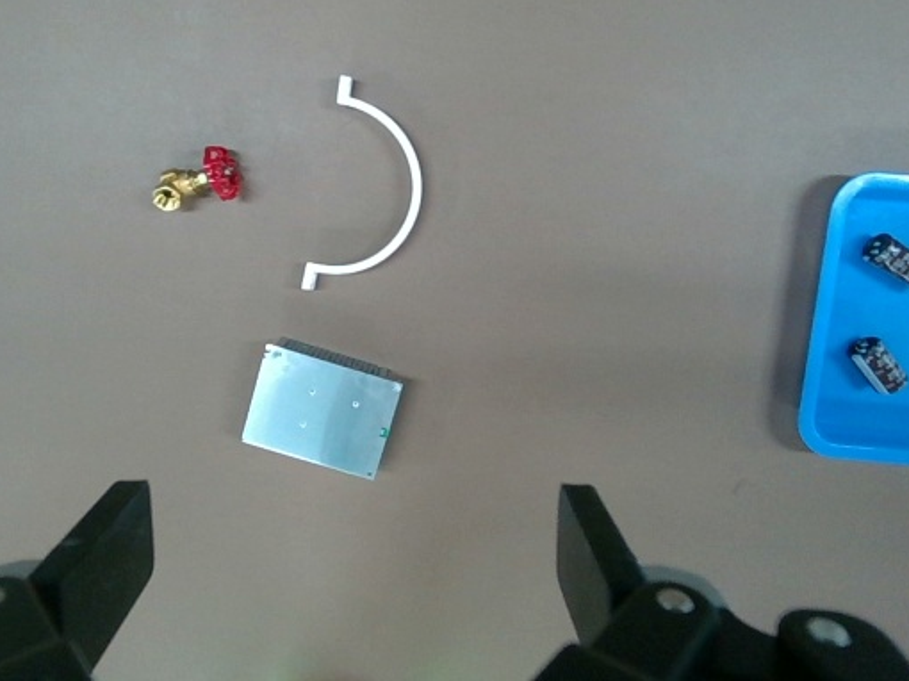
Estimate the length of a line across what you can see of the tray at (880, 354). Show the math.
Physical size ~ 26.3 cm
Opposite edges: (880, 173), (880, 460)
Size in the image = 460 - 173 = 287 px
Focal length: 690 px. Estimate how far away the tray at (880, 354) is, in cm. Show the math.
Depth = focal length * physical size / size in the image = 690 * 26.3 / 287 = 63.2 cm
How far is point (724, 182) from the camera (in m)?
0.637
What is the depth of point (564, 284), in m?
0.653
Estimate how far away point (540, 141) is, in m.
0.638
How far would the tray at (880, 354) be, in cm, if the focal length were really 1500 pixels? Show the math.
Depth = focal length * physical size / size in the image = 1500 * 26.3 / 287 = 137.5 cm
